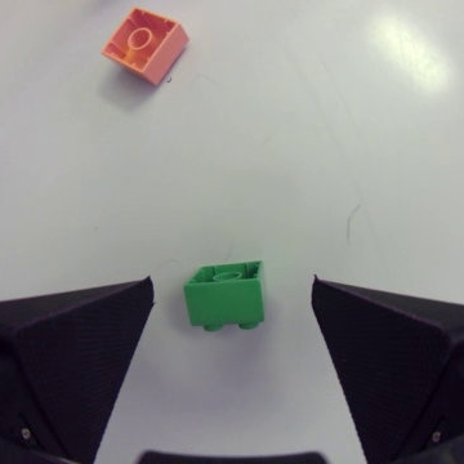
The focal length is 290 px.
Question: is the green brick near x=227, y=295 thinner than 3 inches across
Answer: Yep.

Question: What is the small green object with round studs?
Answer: A toy building brick

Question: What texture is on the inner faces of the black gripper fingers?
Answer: Fine ridges

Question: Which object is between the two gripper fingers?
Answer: The green brick

